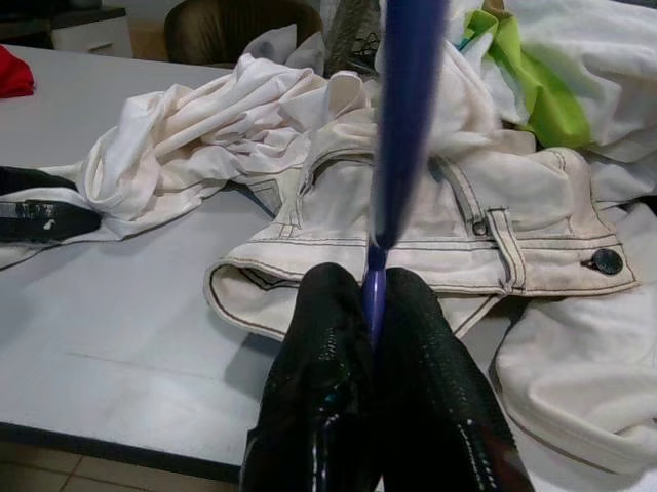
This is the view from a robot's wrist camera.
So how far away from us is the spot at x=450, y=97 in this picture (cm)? 28.1
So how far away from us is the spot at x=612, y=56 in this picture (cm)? 28.2
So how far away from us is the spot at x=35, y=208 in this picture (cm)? 26.9
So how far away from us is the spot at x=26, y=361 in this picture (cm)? 21.7
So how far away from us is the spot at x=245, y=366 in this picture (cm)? 22.4
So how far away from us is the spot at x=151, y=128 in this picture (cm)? 32.6
